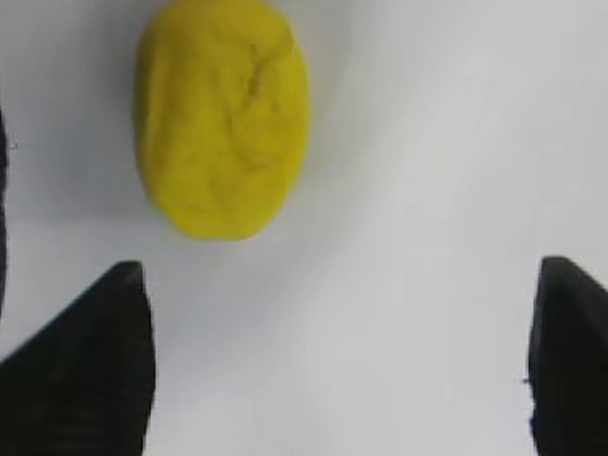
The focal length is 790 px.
Depth reading at the surface at (381, 375) in mm?
Answer:
~295 mm.
Say which is nearer to the lens: the surface at (420, 374) or the surface at (552, 425).
Answer:
The surface at (552, 425).
How far does the camera sit from the surface at (527, 244) in mm?
Answer:
~279 mm.
Measure the surface at (294, 414) to the surface at (381, 375), straight line. (Unit: mm)
Answer:
~35 mm.
How far from the camera would you say the surface at (294, 414) is in mm?
Answer:
~301 mm.
